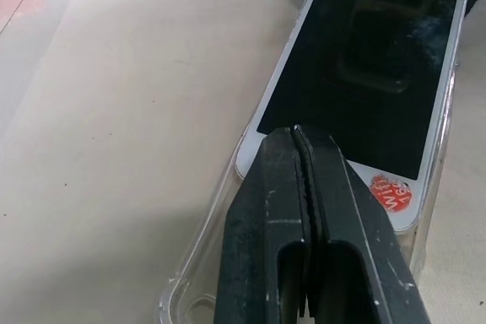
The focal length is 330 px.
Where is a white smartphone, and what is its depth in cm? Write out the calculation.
Position in the image: (364, 70)
Edges: (290, 36), (447, 91)
Span in the image = sqrt((447 - 290)**2 + (91 - 36)**2) = 166 px
Actual span ~ 5.5 cm
Depth = focal length * actual span / span in the image = 330 * 5.5 / 166 = 10.9 cm
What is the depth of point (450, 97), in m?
0.115
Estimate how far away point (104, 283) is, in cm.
9.6
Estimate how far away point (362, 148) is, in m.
0.098
